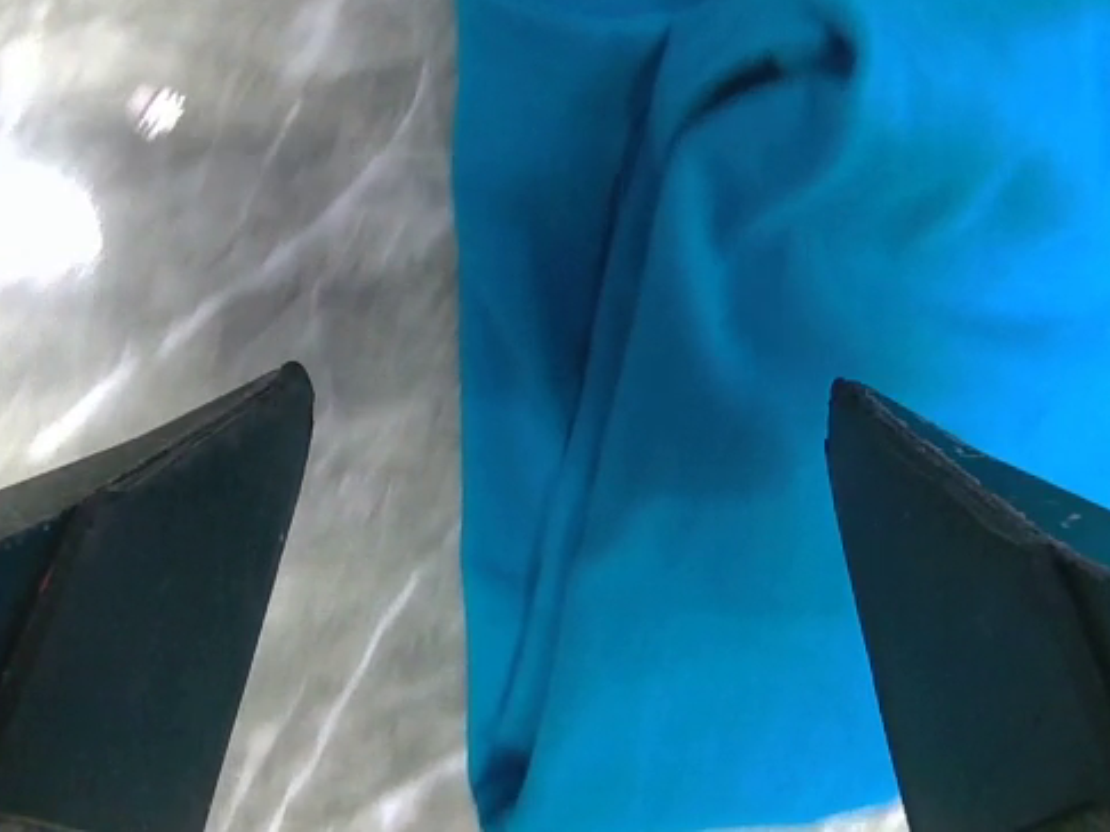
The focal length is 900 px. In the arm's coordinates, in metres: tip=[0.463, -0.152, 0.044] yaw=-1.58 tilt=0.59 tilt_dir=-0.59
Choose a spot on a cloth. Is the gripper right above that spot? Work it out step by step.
Cloth: pixel (821, 110)
Going straight down, the gripper lands at: (527, 335)
Gap right in the picture ≈ 0.047 m
Gap up in the picture ≈ 0.043 m
Picture right, in the arm's axes = (cos(yaw), sin(yaw)) = (cos(-1.58), sin(-1.58)) = (-0.009, -1.000)
Picture up, in the arm's axes = (-sin(yaw), cos(yaw)) = (1.000, -0.009)
Move = gap right × picture right + gap up × picture up = 0.047 × (-0.009, -1.000) + 0.043 × (1.000, -0.009) = (0.043, -0.047) m
New position = tip + move = (0.463, -0.152) + (0.043, -0.047) = (0.506, -0.199) m
Length of the move = √(0.043² + (-0.047)²) = 0.064 m
Lined up (within 0.02 m)? 0.064 ≥ 0.02, so no
